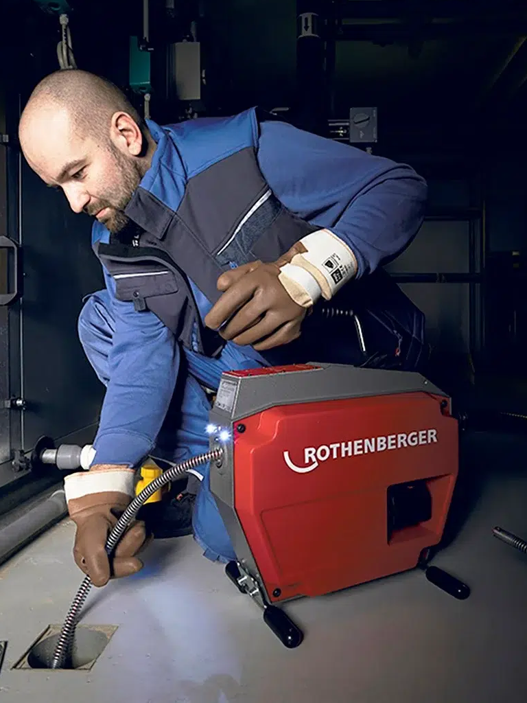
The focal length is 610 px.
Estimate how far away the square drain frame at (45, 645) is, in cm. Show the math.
Edge pixels: (14, 668), (116, 627)
Real size ~ 19.5 cm
Size in the image = sqrt((116 - 14)**2 + (668 - 627)**2) = 110 px
Depth = focal length * real size / size in the image = 610 * 19.5 / 110 = 108.1 cm
